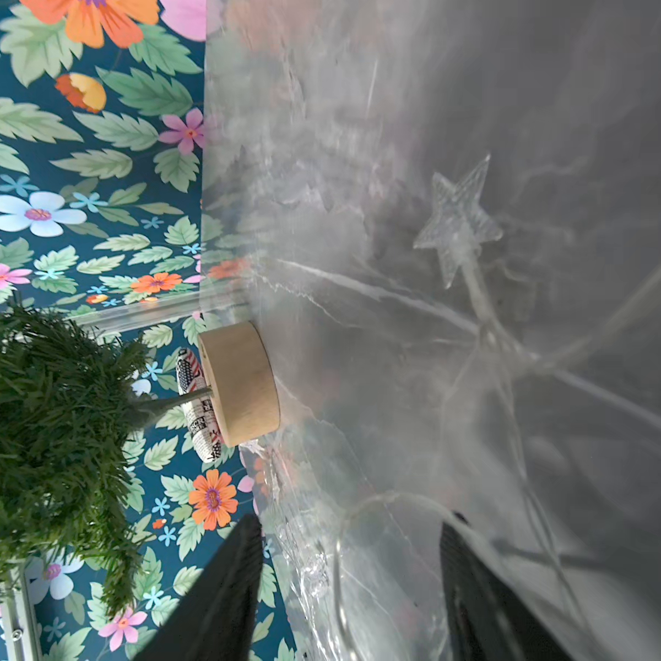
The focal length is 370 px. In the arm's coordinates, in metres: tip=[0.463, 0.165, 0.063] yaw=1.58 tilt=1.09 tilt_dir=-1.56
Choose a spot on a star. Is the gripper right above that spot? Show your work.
Star: pixel (461, 226)
Where the gripper would land: (490, 459)
Error right in the image: about -0.024 m
Error up in the image: about 0.063 m
Image right, in the arm's axes = (cos(yaw), sin(yaw)) = (cos(1.58), sin(1.58)) = (-0.009, 1.000)
Image up, in the arm's axes = (-sin(yaw), cos(yaw)) = (-1.000, -0.009)
Move = error right * image right + error up * image up = -0.024 * (-0.009, 1.000) + 0.063 * (-1.000, -0.009) = (-0.063, -0.025) m
Target = tip + move = (0.463, 0.165) + (-0.063, -0.025) = (0.400, 0.140) m
Length of the move = sqrt((-0.063)^2 + (-0.025)^2) = 0.068 m
Lined up (within 0.02 m)? 0.068 >= 0.02, so no
